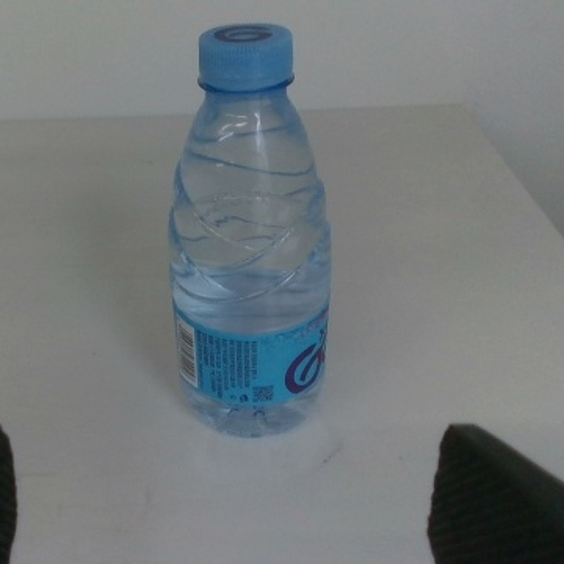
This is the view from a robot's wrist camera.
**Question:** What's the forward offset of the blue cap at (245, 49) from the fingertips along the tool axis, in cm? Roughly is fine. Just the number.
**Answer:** 13

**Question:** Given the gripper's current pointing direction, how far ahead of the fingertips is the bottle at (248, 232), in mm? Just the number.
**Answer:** 141

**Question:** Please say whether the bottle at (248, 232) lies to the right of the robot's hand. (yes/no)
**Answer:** Yes

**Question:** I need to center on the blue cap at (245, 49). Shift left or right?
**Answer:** right

